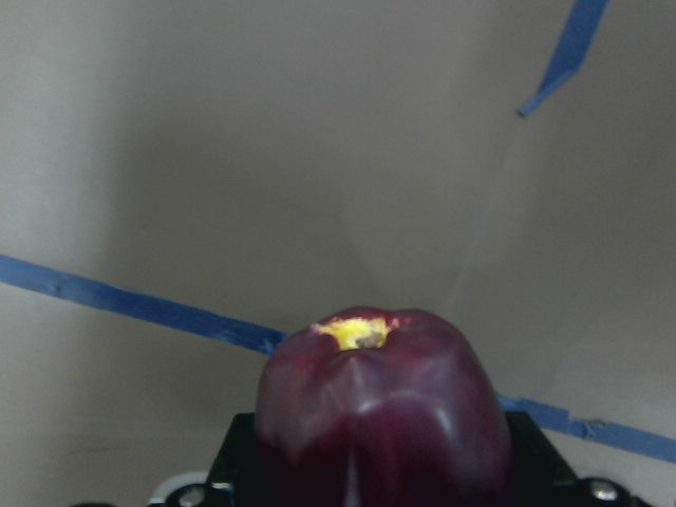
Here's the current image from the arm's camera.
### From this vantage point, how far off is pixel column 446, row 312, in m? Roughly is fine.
approximately 0.16 metres

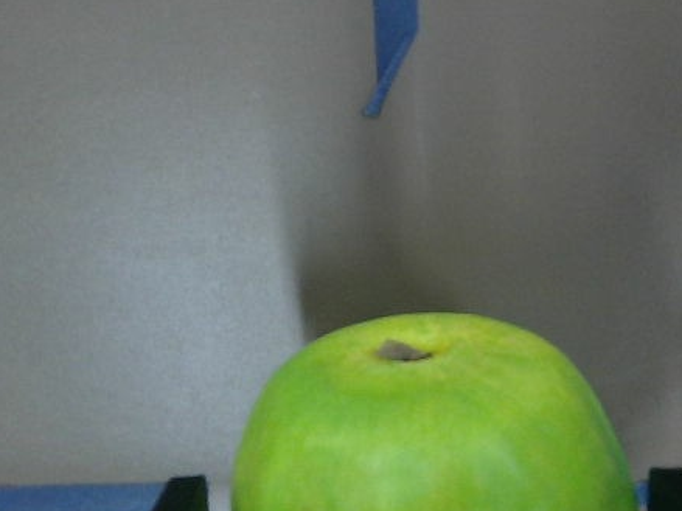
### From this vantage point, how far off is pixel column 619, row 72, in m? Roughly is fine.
approximately 0.16 metres

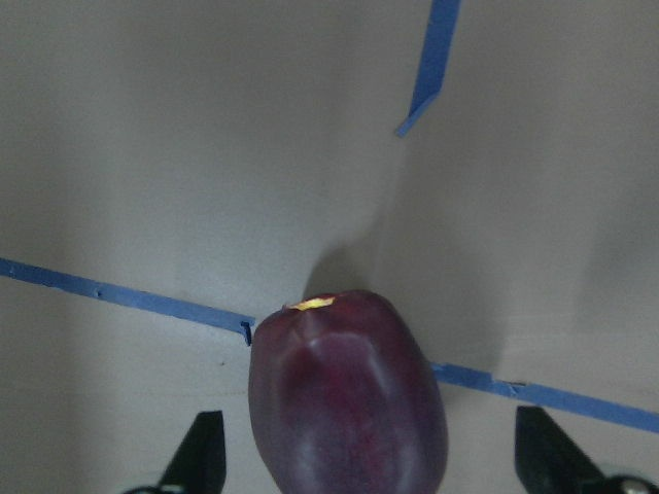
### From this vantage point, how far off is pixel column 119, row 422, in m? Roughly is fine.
approximately 0.26 metres

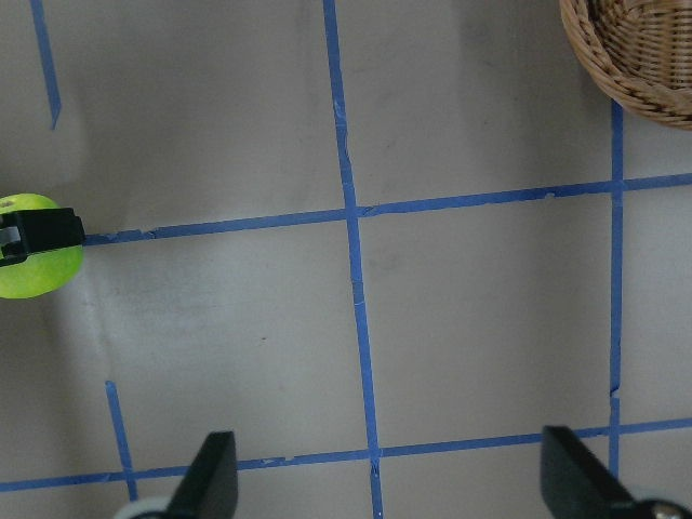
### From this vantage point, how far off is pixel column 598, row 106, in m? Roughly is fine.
approximately 0.43 metres

